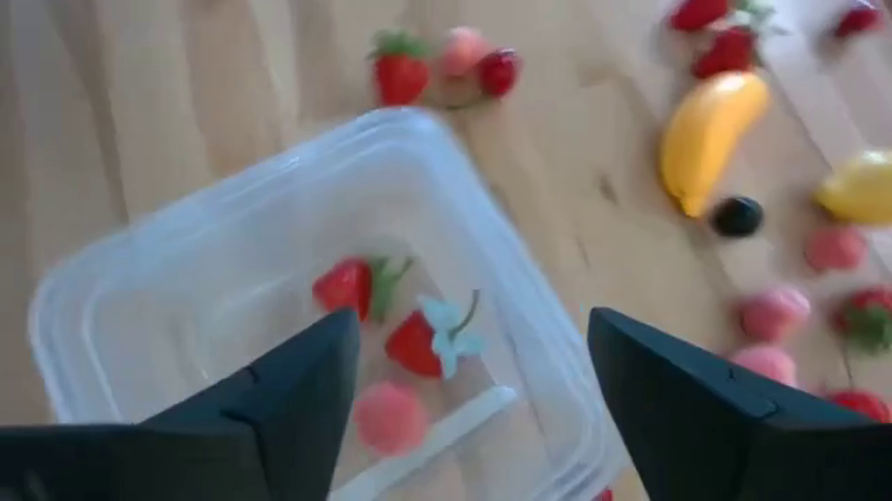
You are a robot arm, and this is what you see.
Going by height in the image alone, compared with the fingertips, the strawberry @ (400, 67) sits higher.
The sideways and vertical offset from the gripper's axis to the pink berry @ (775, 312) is 6 in to the right and 2 in down.
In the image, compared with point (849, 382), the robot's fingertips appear higher.
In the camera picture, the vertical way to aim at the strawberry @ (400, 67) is up.
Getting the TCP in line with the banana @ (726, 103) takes 6 in to the right and 2 in up.
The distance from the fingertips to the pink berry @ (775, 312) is 8 in.
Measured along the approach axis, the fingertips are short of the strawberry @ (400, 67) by 7 in.
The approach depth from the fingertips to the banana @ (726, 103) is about 7 in.
